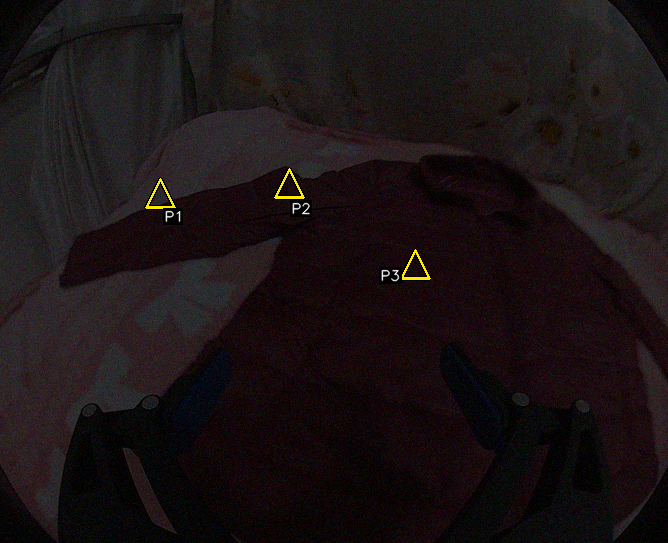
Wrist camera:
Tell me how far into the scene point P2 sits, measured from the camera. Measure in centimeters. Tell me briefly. Maybe 37.3 centimeters.
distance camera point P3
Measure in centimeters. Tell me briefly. Depth: 25.9 centimeters.
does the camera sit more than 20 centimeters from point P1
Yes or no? Yes.
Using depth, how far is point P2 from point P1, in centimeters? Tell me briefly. Close to 25.9 centimeters.
